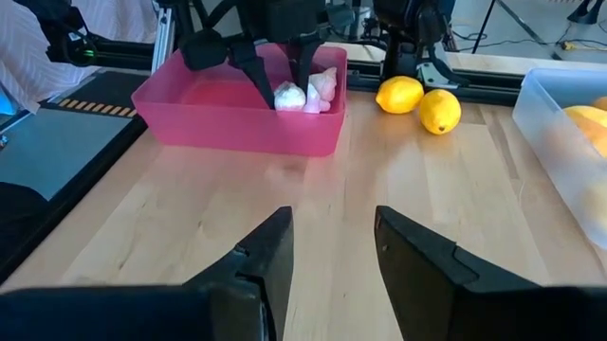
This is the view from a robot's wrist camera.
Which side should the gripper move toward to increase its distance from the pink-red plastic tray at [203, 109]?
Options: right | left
right
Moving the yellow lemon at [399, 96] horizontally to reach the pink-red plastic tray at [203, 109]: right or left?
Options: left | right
left
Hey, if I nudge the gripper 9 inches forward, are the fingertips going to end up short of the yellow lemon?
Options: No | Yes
Yes
